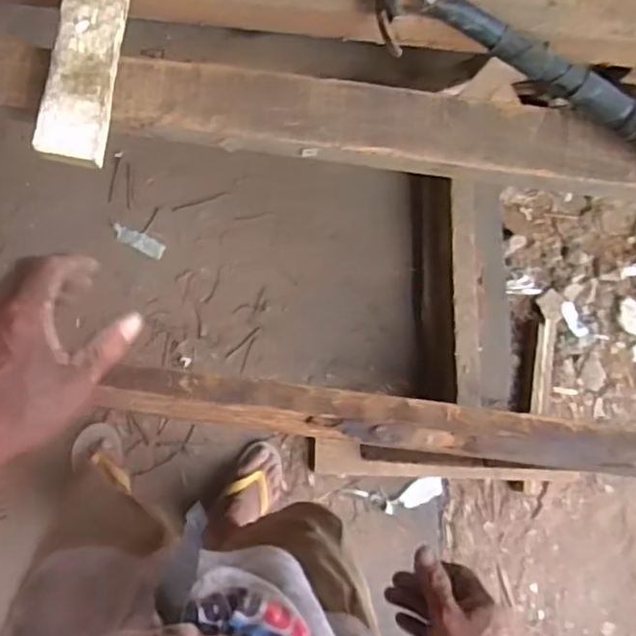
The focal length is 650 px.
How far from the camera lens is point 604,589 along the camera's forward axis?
1420 millimetres

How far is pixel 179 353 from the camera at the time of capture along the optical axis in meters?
1.274

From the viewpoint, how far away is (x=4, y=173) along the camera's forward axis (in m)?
1.191

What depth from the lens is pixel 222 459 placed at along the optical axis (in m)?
1.249

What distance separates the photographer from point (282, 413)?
1.600ft

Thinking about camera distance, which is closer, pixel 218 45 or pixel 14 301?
pixel 14 301

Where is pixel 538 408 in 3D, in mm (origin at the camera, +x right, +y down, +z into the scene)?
(455, 191, 1428)

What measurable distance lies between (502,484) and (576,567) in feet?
0.769

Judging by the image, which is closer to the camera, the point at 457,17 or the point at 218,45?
the point at 457,17

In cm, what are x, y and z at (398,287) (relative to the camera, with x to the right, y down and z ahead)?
(16.0, -6.2, 136.9)

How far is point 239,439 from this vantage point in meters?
1.270

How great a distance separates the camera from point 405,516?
4.327 ft

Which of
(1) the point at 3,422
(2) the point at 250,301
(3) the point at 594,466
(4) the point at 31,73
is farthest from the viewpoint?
(2) the point at 250,301

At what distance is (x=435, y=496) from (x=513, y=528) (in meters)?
0.187

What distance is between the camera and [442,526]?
1361mm

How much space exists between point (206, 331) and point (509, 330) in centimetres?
64.9

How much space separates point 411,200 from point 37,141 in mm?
1026

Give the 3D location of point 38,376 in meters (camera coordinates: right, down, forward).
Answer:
(-0.175, 0.037, 0.387)

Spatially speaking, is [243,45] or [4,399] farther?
[243,45]

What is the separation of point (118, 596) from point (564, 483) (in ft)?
3.981

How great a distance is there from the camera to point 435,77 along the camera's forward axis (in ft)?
4.244

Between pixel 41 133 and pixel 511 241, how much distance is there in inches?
47.49

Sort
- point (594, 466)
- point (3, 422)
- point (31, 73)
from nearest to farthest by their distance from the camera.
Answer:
point (3, 422) < point (31, 73) < point (594, 466)
